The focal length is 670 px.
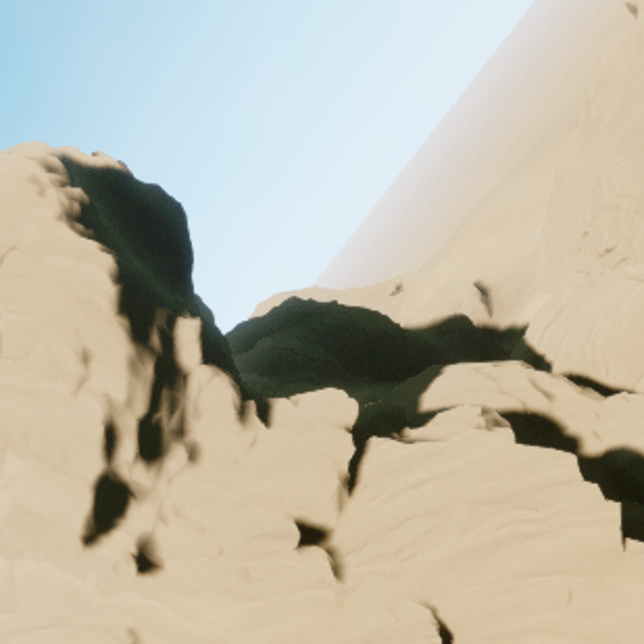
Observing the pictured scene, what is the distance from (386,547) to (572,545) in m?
5.95

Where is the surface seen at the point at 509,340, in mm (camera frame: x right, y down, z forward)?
(21109, 2857, 81288)

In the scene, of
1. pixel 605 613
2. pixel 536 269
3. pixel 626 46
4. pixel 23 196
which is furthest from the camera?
pixel 536 269

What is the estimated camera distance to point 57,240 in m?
26.4

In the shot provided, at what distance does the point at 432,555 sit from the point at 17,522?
585 inches

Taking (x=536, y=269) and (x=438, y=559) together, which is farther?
(x=536, y=269)

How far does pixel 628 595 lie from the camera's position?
18.6m

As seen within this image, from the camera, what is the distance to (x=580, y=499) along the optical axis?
813 inches

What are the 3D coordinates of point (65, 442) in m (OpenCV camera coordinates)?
(-9.64, 4.54, 23.60)

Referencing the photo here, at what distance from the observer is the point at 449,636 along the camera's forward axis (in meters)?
19.7

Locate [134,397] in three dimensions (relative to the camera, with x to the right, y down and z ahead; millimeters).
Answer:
(-7278, 2938, 24869)

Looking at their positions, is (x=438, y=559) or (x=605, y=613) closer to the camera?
(x=605, y=613)

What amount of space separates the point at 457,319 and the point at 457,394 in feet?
140

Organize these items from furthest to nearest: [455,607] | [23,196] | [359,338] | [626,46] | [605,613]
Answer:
[626,46], [359,338], [23,196], [455,607], [605,613]

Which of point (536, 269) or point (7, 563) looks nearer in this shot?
point (7, 563)

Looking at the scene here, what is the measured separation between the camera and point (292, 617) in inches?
842

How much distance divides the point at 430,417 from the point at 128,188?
18603 mm

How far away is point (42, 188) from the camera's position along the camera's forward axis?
93.3ft

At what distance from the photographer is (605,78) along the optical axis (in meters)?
73.2

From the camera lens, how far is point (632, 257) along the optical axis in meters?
70.4

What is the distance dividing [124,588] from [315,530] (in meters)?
7.50

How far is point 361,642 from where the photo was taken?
66.1 feet

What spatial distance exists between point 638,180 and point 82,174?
5212 cm
